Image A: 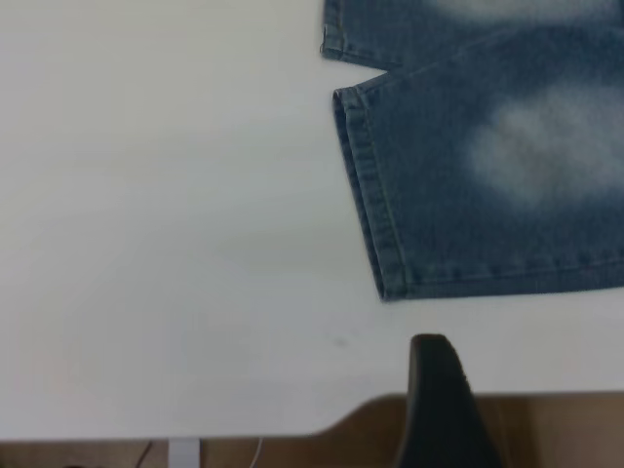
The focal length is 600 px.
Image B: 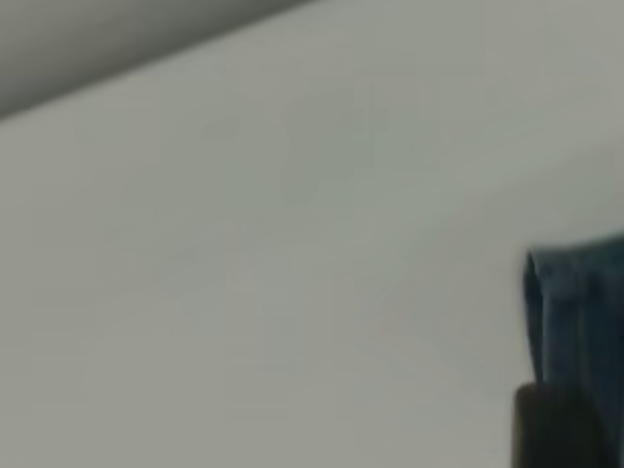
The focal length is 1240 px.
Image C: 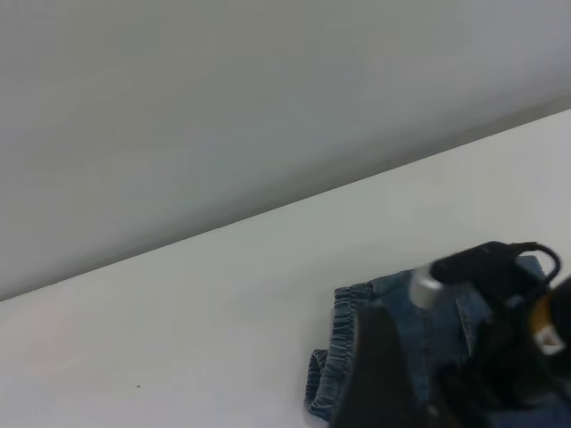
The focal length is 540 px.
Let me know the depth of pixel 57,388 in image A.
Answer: Relative to the camera, pixel 57,388 in image A sits at a depth of 396 mm.
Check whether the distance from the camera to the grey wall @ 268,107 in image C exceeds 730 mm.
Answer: No.
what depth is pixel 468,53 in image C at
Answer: The range from the camera to pixel 468,53 in image C is 616 mm.
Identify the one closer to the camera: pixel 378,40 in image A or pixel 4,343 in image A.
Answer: Weighing pixel 378,40 in image A against pixel 4,343 in image A for camera distance, the nearer is pixel 4,343 in image A.
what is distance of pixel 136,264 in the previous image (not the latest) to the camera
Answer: Pixel 136,264 in the previous image (not the latest) is at a depth of 498 mm.
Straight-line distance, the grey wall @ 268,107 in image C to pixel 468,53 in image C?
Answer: From the grey wall @ 268,107 in image C to pixel 468,53 in image C it is 234 mm.
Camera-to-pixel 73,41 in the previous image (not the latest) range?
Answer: The range from the camera to pixel 73,41 in the previous image (not the latest) is 558 mm.
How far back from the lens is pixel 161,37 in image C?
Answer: The estimated depth of pixel 161,37 in image C from the camera is 467 mm.
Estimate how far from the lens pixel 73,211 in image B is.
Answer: From where the picture was taken, pixel 73,211 in image B is about 517 mm away.
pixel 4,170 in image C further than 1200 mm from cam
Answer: No.
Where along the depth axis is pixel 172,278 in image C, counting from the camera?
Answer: The photo places pixel 172,278 in image C at a depth of 632 mm.
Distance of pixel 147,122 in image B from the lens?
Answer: Pixel 147,122 in image B sits 529 mm from the camera.
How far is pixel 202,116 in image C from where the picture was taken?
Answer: The camera sees pixel 202,116 in image C at a depth of 557 mm.
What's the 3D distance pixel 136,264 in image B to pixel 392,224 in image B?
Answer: Pixel 392,224 in image B lies at a distance from pixel 136,264 in image B of about 104 mm.
